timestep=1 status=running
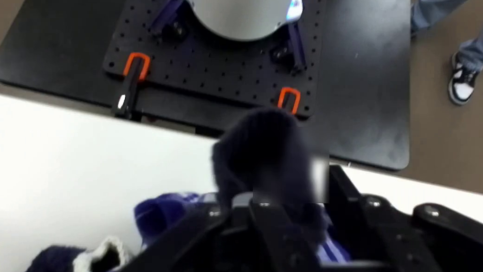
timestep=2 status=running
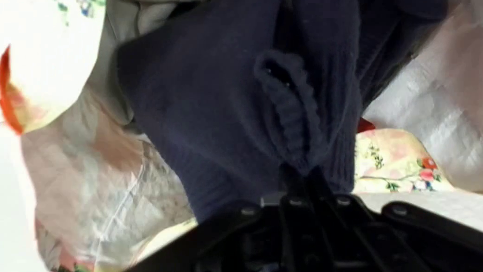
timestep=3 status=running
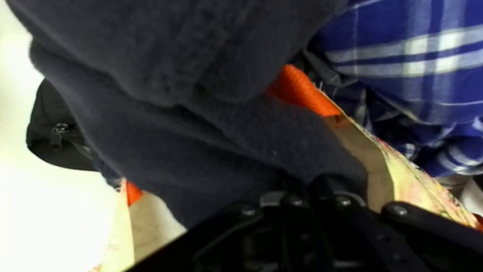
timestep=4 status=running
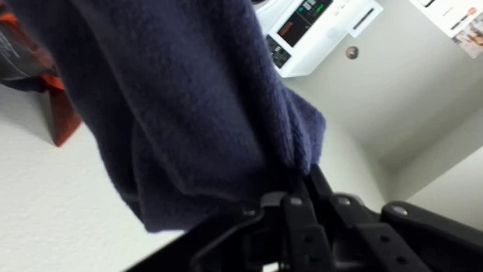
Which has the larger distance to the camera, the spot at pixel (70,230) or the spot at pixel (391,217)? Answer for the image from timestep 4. The spot at pixel (70,230)
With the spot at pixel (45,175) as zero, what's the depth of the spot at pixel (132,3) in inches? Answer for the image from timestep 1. 6.2in
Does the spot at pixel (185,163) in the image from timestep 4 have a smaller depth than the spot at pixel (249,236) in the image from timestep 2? Nope
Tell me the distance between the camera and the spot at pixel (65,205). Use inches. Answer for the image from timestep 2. 11.9in
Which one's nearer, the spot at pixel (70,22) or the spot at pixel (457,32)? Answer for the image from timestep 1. The spot at pixel (70,22)
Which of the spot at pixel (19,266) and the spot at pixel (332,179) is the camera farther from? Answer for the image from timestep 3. The spot at pixel (19,266)
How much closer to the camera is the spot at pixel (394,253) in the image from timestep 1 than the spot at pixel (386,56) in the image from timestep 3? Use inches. 3.3in
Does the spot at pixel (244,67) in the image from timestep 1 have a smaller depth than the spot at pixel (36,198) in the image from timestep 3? Nope
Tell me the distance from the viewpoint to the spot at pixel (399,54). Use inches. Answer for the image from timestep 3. 6.7in
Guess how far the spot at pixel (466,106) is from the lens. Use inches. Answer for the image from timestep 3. 7.3in
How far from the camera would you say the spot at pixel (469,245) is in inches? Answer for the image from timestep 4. 4.0in
